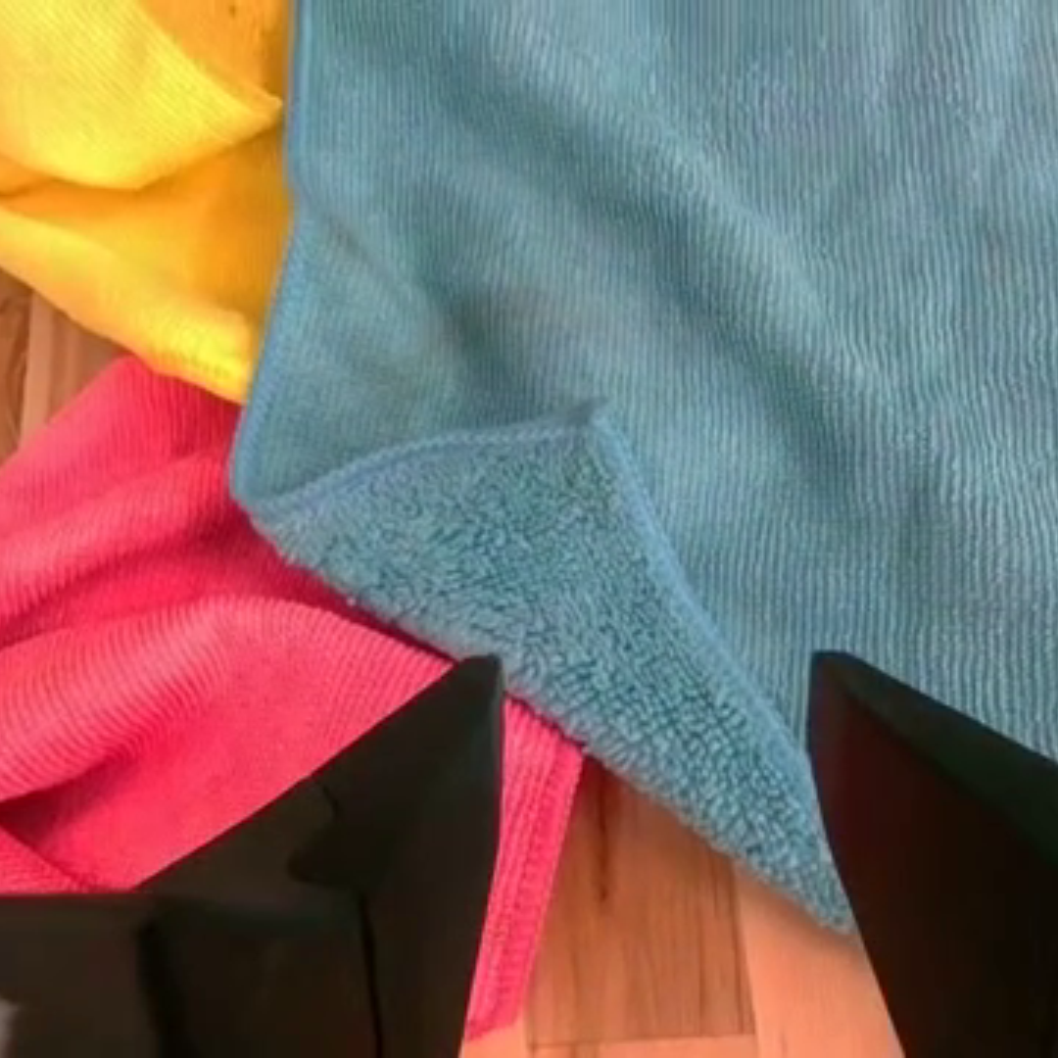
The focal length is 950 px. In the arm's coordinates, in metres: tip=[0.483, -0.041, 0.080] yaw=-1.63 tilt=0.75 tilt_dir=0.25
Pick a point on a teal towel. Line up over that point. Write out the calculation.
Teal towel: at (1000, 351)
Where the gripper would land: (734, 759)
Error right in the image ≈ 0.056 m
Error up in the image ≈ 0.080 m
Image right, in the arm's axes = (cos(yaw), sin(yaw)) = (cos(-1.63), sin(-1.63)) = (-0.059, -0.998)
Image up, in the arm's axes = (-sin(yaw), cos(yaw)) = (0.998, -0.059)
Move = error right × image right + error up × image up = 0.056 × (-0.059, -0.998) + 0.080 × (0.998, -0.059) = (0.077, -0.061) m
New position = tip + move = (0.483, -0.041) + (0.077, -0.061) = (0.560, -0.102) m
Distance to move = √(0.077² + (-0.061)²) = 0.098 m
Lined up before the move (within 0.02 m)? 0.098 ≥ 0.02, so no
